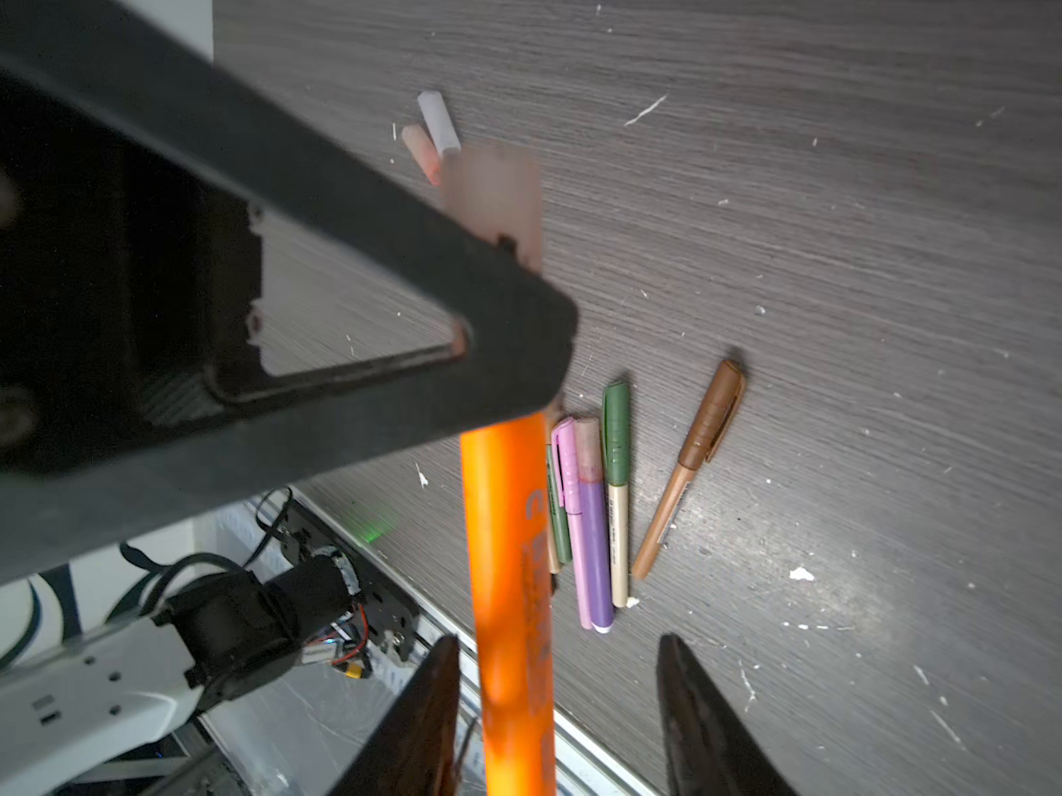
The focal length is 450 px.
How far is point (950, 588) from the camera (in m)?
0.20
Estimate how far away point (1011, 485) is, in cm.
18.8
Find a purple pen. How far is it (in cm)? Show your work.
Pixel: (587, 426)
Endpoints: (585, 418), (601, 632)
Size in pixels = √((601 - 585)² + (632 - 418)²) = 215 px
Real size ≈ 13.5 cm
Depth = focal length · real size / size in pixels = 450 · 13.5 / 215 = 28.3 cm
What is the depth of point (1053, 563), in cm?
18.5
